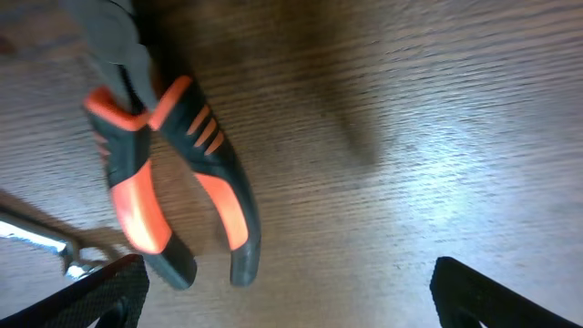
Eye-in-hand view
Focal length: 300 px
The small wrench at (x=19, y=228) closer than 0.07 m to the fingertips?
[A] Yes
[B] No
[B] No
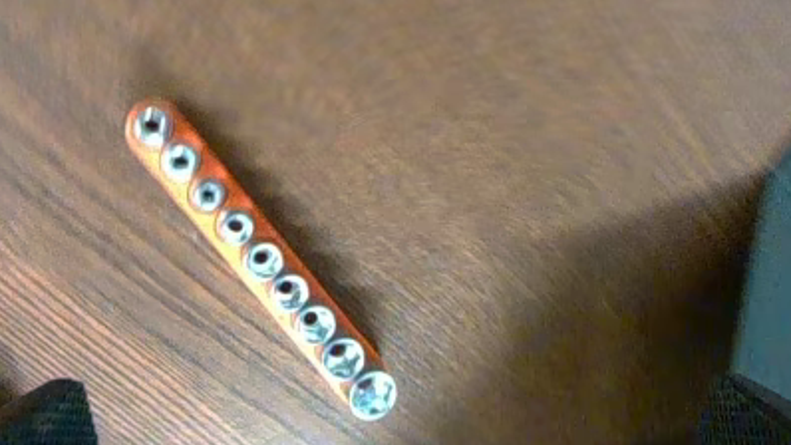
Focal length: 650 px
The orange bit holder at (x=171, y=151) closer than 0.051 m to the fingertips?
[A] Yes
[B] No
[B] No
